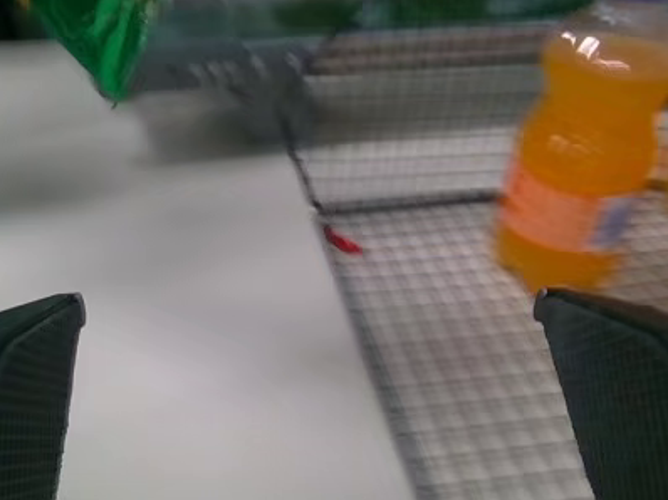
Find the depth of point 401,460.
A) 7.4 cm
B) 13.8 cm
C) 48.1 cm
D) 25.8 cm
D
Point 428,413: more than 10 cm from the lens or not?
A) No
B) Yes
B
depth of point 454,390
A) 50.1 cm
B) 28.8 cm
B
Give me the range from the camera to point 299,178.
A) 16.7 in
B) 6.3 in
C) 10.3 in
A
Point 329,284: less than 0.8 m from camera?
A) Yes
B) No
A
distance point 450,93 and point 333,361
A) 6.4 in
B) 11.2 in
B
